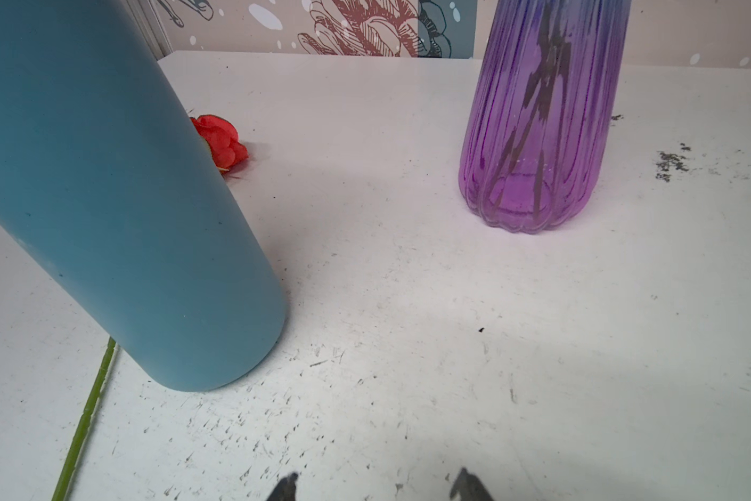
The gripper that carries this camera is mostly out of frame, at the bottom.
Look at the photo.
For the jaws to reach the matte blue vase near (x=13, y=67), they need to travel 109 millimeters left, 94 millimeters up and 64 millimeters forward.
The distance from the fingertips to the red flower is 381 millimeters.
